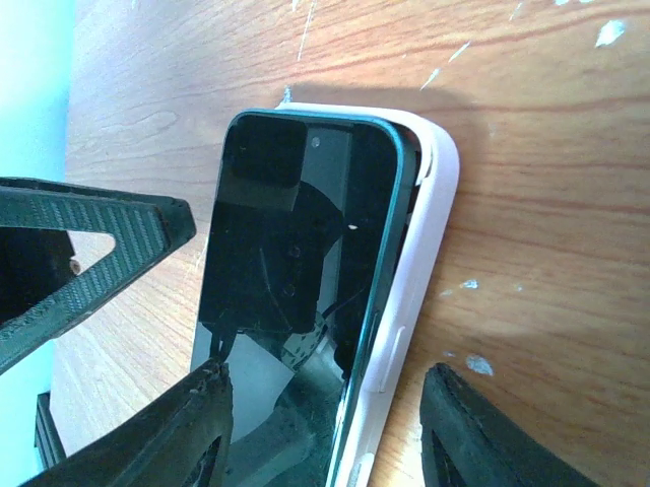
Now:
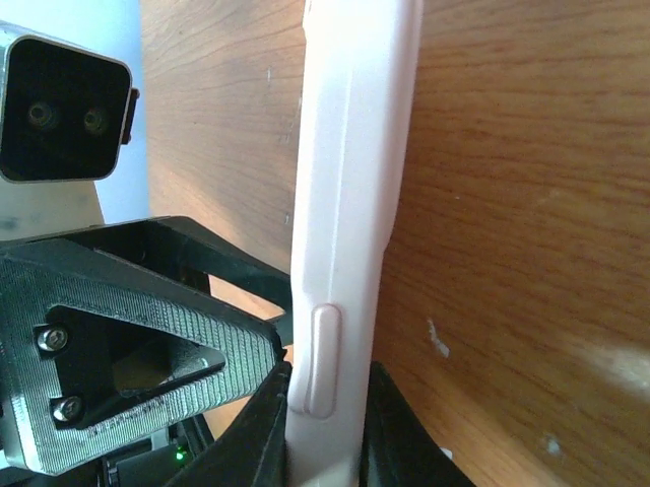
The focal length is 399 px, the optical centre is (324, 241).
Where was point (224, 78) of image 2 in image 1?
hidden
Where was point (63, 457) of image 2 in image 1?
out of view
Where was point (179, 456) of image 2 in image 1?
out of view
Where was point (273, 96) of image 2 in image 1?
hidden
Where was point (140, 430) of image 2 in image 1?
out of view
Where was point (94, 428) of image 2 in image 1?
out of view
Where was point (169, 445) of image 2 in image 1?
out of view
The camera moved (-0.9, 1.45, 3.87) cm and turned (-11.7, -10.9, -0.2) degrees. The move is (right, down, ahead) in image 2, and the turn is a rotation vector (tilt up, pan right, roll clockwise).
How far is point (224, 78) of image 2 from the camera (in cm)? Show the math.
Match in image 1: hidden, so can't triangulate
Depth ~ 22.1 cm
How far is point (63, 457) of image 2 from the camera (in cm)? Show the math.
Match in image 1: out of view, so can't triangulate
Depth ~ 11.0 cm
